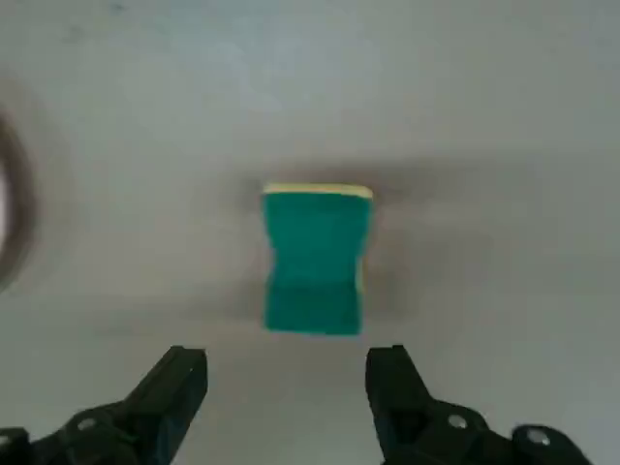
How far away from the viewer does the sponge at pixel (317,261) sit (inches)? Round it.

10 inches from the camera.

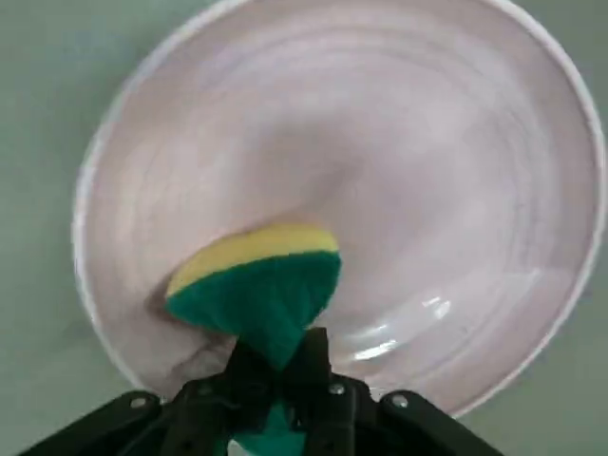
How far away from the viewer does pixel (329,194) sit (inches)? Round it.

6 inches from the camera.

